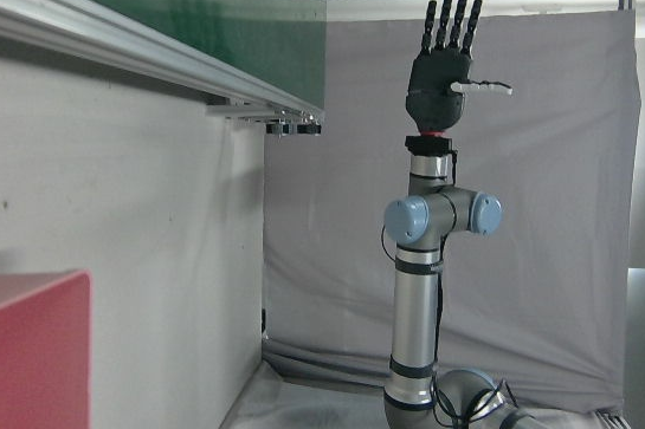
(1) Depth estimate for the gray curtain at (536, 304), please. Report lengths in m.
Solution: 1.387 meters
